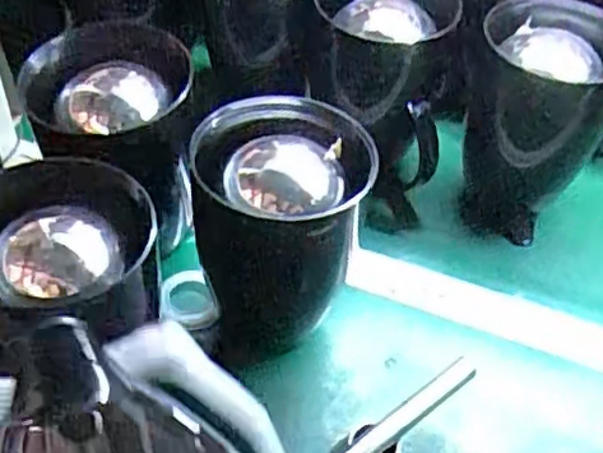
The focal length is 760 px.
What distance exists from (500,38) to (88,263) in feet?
1.372

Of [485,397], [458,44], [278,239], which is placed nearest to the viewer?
[278,239]

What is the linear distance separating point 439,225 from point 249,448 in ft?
1.651

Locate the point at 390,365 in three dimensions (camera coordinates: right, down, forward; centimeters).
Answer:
(7.7, 12.0, 64.8)

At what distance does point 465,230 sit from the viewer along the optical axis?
2.455 ft

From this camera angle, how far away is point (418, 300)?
0.697m

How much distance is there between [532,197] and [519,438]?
0.808ft

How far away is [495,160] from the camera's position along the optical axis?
734 mm

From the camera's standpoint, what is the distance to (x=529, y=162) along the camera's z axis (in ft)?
2.402

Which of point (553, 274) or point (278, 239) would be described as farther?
point (553, 274)

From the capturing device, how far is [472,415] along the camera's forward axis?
606 mm

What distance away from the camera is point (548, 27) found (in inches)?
27.35

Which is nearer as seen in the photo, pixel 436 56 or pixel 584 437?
pixel 584 437

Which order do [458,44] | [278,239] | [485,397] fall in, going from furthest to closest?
[458,44] > [485,397] > [278,239]

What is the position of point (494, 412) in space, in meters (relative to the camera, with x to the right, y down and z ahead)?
(0.156, 0.151, 0.610)

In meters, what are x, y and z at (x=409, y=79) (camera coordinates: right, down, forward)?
(0.104, -0.140, 0.741)

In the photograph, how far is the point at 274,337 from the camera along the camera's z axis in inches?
24.51

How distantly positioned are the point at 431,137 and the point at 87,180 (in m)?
0.364

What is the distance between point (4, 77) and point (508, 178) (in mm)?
484

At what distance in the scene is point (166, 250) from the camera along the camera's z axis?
27.72 inches

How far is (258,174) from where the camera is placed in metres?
0.550

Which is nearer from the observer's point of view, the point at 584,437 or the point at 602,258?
the point at 584,437

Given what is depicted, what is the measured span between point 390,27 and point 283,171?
220 mm
